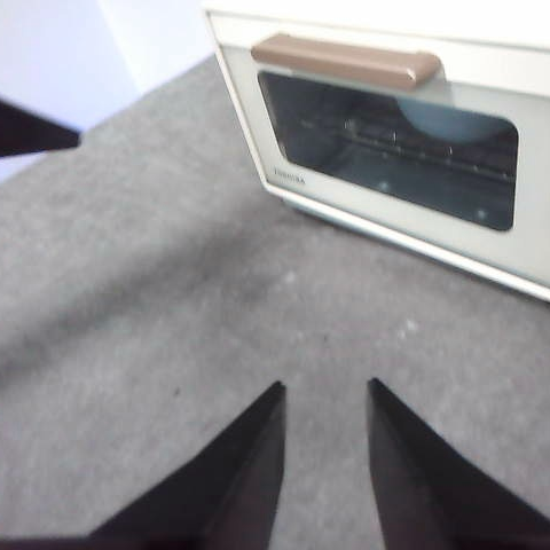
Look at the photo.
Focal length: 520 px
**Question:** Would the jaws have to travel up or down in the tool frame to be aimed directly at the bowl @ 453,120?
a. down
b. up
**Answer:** b

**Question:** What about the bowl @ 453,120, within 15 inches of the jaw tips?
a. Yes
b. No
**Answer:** a

